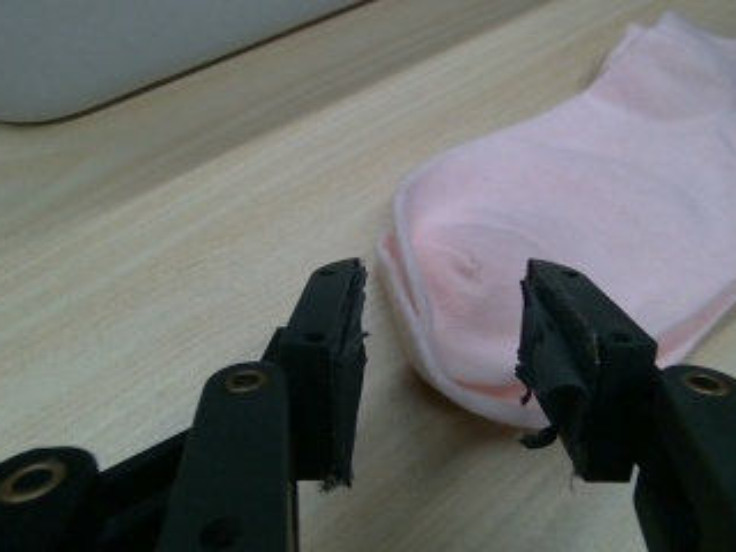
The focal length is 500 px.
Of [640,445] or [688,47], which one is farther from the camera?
[688,47]

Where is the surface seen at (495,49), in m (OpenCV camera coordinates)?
(0.052, -0.091, 0.198)

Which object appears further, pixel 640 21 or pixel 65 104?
pixel 640 21

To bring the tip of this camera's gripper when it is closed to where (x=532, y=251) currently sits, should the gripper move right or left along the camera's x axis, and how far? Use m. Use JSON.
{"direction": "right", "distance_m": 0.028}

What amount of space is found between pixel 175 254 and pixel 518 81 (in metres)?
0.14

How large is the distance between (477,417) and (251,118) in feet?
0.41

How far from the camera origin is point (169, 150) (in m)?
0.17

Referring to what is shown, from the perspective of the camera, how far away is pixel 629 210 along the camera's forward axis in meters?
0.14

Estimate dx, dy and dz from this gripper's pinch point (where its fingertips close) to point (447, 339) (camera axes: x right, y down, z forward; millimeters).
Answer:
(2, 7, 3)

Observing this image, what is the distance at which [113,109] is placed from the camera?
0.18 metres

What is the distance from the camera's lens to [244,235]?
14.9cm

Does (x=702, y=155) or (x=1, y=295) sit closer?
(x=1, y=295)

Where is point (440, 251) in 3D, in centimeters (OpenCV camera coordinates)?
(1.9, -0.6, 13.0)

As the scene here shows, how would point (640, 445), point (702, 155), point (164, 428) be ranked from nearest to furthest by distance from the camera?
point (640, 445) < point (164, 428) < point (702, 155)

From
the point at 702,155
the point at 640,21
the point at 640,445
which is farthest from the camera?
the point at 640,21

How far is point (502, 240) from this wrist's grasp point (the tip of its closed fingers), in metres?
0.03

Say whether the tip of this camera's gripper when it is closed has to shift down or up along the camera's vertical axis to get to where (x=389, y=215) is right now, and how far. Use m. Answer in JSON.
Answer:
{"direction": "up", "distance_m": 0.026}

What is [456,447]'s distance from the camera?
0.384 feet

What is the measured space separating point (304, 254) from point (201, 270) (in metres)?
0.03

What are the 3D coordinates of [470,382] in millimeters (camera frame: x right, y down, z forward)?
(23, 24, 112)

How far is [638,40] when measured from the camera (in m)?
0.17

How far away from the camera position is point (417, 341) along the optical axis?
0.11m

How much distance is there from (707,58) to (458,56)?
0.09 metres

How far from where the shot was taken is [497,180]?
15.0cm

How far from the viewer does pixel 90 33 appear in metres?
0.15

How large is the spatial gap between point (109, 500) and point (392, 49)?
0.597 ft
